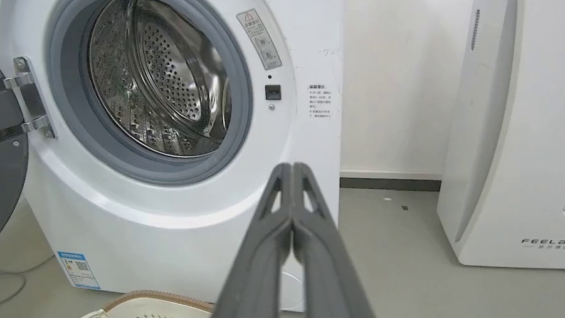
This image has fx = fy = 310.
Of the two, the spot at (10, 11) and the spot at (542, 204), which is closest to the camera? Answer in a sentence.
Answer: Looking at the spot at (10, 11) and the spot at (542, 204), what sits nearer the lens is the spot at (10, 11).
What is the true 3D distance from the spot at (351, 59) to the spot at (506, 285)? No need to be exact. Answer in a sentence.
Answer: The estimated distance from the spot at (506, 285) to the spot at (351, 59) is 67 cm.
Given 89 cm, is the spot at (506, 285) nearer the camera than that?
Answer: yes
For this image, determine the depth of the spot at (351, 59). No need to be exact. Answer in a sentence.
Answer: By my estimate, the spot at (351, 59) is 86 cm from the camera.
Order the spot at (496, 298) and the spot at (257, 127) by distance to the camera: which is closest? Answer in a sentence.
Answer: Checking the spot at (496, 298) against the spot at (257, 127), the one with less depth is the spot at (257, 127).
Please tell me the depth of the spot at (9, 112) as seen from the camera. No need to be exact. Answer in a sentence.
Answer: The distance from the camera to the spot at (9, 112) is 48 cm.
